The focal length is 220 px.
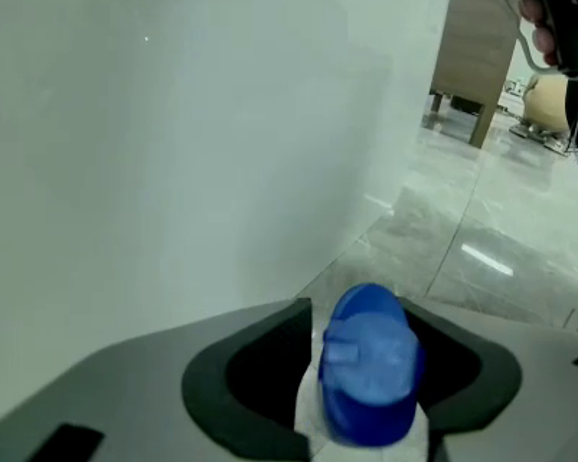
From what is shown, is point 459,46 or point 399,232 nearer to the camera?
point 399,232

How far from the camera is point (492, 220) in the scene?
0.346 metres

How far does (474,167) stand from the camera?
1.752 feet

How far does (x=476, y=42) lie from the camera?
450mm

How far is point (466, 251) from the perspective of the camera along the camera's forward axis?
30.3 cm

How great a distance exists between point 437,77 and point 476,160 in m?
0.443

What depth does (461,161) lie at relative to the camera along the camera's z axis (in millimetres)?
563

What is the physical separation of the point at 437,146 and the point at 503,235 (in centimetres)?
52.6

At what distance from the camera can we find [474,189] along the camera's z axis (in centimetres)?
43.7

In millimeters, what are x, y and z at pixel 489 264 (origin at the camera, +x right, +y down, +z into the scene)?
(331, 73, 274)

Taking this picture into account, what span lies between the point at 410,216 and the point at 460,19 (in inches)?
36.43

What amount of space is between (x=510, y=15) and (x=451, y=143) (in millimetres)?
620

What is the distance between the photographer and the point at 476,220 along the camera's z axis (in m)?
0.354

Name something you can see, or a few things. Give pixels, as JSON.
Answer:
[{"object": "blue cap", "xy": [372, 364]}]

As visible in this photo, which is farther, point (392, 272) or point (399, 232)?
point (399, 232)

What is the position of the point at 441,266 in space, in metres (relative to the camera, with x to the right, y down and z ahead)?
(0.234, 0.066, 0.290)

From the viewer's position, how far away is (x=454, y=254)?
0.994 ft
